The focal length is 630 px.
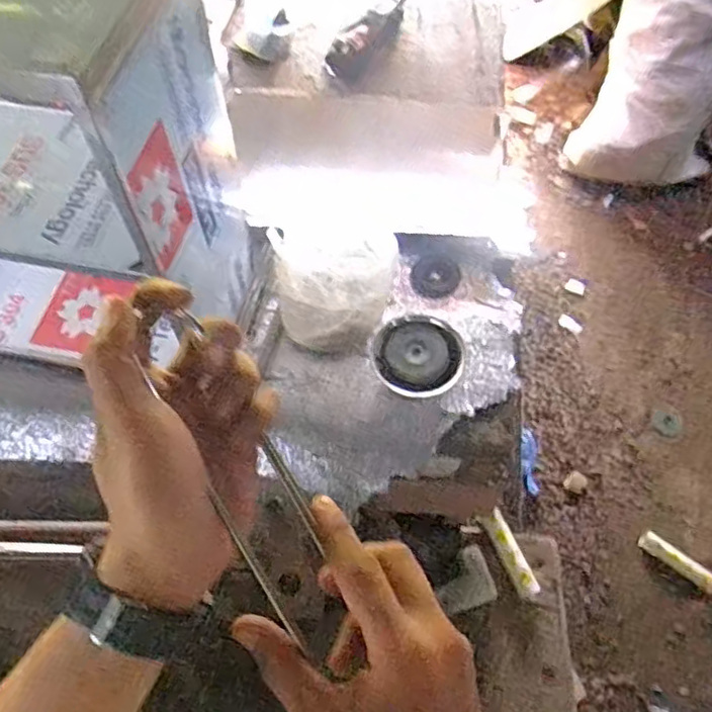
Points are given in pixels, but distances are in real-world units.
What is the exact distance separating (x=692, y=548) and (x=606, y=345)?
71.3cm

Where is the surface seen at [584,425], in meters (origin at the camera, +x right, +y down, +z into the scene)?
(0.750, 0.228, 2.080)

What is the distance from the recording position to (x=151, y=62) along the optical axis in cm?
68.0

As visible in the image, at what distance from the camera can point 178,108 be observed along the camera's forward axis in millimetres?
754

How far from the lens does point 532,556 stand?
4.902 ft

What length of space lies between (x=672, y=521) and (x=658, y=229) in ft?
3.62

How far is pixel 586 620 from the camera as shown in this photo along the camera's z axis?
186.0 centimetres

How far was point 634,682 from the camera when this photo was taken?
1787 millimetres

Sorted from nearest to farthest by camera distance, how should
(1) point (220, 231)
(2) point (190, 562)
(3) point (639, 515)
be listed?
(2) point (190, 562) → (1) point (220, 231) → (3) point (639, 515)

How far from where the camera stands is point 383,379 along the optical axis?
105.4 cm

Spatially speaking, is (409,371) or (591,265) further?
(591,265)

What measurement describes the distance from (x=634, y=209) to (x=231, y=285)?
1949 millimetres

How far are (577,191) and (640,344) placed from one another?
705 millimetres

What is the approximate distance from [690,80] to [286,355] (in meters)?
2.01

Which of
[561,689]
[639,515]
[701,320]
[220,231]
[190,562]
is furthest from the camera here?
[701,320]

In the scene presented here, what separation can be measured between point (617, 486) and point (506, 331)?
45.86 inches

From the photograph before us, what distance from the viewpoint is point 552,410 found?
2100 mm

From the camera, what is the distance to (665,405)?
83.47 inches

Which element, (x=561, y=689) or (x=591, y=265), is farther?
(x=591, y=265)

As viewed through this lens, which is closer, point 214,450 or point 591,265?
point 214,450

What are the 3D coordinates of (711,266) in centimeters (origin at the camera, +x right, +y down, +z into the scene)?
(130.8, -32.9, 232.7)

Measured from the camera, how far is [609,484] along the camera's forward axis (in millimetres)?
2025

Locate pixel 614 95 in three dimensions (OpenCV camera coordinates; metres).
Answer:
(0.989, -0.997, 2.419)
